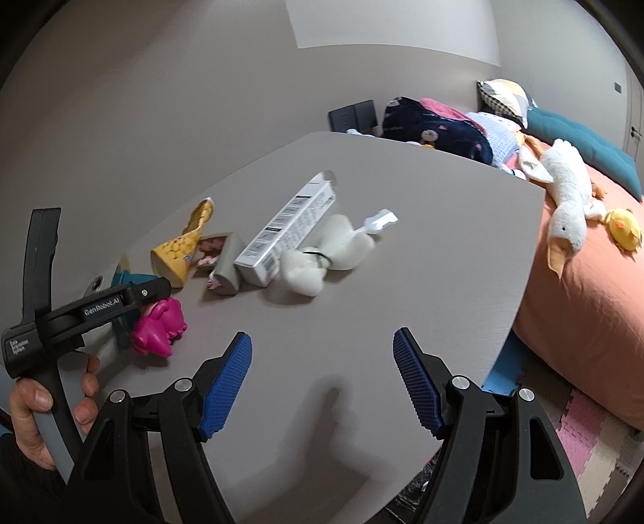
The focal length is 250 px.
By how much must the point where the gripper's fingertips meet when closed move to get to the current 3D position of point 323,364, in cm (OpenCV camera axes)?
(0.0, 2.5, 2.9)

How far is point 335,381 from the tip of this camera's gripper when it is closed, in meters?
0.039

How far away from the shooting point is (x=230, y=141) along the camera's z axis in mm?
405

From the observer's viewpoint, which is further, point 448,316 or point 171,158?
point 171,158

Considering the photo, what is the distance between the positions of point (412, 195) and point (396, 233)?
0.073m

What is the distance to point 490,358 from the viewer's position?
13.1 centimetres

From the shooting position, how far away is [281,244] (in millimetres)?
219

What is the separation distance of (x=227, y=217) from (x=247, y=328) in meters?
0.190

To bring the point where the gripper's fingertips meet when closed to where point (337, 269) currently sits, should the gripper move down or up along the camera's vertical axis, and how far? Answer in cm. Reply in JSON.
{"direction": "up", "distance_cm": 3.8}

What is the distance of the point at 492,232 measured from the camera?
20.3cm

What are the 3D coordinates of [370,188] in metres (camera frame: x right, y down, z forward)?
(0.060, -0.105, 0.294)

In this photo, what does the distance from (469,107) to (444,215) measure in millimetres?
1429

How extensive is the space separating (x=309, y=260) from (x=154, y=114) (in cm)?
38.0

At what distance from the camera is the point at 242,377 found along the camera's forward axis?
102 mm

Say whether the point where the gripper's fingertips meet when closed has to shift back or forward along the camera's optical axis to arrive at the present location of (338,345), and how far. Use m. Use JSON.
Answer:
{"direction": "forward", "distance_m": 0.036}

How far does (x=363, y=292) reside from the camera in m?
0.191

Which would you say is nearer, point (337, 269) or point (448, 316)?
point (448, 316)

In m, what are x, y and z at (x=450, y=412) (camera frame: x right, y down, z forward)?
(0.042, 0.046, 0.063)

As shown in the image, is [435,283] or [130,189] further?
[130,189]

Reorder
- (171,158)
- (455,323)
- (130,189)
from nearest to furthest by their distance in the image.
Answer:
(455,323) < (130,189) < (171,158)

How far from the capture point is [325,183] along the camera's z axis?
0.878 feet

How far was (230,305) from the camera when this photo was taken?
21.0 centimetres

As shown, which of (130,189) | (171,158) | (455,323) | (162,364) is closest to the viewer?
(455,323)

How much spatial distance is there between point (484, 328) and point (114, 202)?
0.523 m

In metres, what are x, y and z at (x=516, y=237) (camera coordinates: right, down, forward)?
(0.197, -0.035, 0.192)

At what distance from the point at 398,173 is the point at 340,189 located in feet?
0.281

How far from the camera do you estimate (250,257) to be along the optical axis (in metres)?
0.205
